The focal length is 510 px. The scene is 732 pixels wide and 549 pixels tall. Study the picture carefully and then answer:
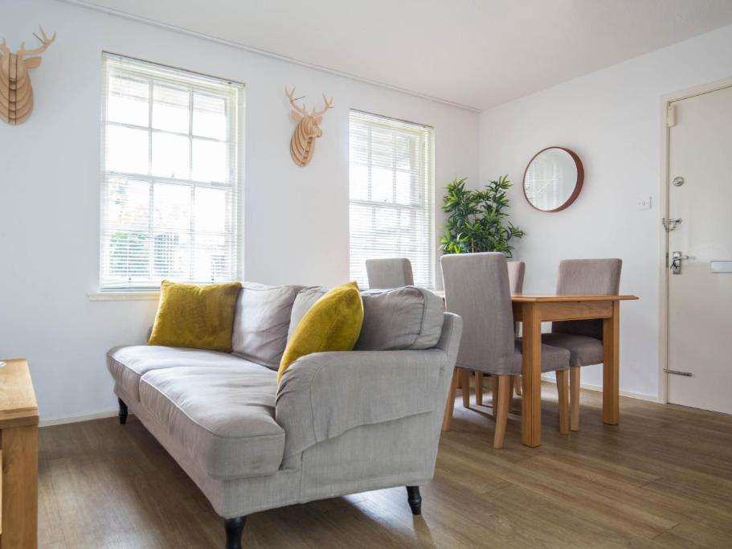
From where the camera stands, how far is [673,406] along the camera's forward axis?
143 inches

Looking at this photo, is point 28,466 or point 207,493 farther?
point 207,493

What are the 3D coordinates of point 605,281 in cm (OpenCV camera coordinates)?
(152, 5, 330)

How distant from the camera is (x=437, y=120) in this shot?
4.91 meters

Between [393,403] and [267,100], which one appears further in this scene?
[267,100]

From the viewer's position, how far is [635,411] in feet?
11.4

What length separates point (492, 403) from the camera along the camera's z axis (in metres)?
3.60

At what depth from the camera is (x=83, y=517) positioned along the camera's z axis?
1.84 meters

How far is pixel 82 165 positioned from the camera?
311cm

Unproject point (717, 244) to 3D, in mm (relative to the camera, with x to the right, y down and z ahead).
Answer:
(2355, -199, 3493)

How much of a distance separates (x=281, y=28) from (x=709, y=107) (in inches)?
117

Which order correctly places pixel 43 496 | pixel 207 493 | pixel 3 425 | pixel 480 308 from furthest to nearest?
pixel 480 308
pixel 43 496
pixel 207 493
pixel 3 425

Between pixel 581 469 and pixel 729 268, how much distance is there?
78.3 inches

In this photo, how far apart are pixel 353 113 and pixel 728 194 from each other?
2792 millimetres

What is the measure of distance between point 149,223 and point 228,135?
2.89ft

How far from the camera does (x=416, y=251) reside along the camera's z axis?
15.8ft

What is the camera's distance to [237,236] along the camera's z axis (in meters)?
3.73

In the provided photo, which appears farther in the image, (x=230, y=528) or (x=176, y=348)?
(x=176, y=348)

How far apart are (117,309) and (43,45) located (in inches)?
62.8

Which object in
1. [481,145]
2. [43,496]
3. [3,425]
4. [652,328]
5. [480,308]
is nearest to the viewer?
[3,425]

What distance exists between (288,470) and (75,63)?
2869 mm

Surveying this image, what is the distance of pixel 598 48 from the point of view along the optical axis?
3816 mm

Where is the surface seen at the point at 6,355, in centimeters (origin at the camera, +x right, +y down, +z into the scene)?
(-205, 46, 287)
